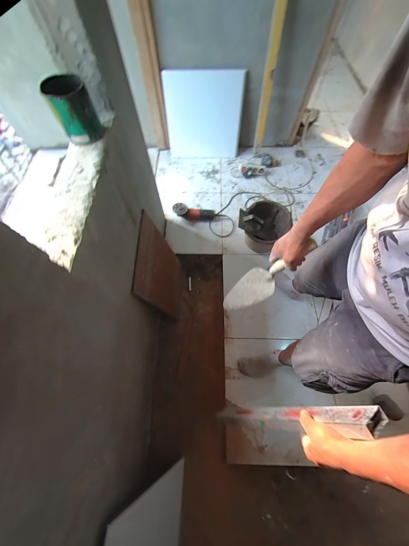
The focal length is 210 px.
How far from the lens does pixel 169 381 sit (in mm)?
1042

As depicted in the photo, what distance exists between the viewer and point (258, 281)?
656 millimetres

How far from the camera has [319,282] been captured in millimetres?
695

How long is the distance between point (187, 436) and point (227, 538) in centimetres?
35.9

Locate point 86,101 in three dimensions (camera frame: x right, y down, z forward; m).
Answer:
(-0.284, -0.413, 0.508)

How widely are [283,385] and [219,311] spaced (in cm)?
47.7

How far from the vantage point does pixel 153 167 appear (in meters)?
1.710

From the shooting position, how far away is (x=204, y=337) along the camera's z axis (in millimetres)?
1145

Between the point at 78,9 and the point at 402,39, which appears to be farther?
the point at 78,9

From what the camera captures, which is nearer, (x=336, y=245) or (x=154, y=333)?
(x=336, y=245)

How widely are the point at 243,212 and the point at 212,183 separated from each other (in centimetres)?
59.6

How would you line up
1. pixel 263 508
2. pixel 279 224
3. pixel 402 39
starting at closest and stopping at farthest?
pixel 402 39
pixel 263 508
pixel 279 224

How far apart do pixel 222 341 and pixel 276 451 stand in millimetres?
502

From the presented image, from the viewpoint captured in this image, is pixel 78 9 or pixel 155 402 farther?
pixel 155 402

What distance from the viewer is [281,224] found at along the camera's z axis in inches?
49.13

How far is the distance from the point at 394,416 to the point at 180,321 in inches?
41.41

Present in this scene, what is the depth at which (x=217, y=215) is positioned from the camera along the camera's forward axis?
142.3 centimetres

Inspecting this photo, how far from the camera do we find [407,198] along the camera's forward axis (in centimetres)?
21.4

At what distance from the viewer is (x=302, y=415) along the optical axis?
43.5cm

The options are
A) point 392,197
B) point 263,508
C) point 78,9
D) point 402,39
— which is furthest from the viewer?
point 263,508

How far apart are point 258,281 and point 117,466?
2.223 ft

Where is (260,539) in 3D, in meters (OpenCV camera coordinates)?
(0.216, 1.020, 0.809)

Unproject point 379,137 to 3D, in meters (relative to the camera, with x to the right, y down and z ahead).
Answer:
(0.240, -0.185, 0.289)
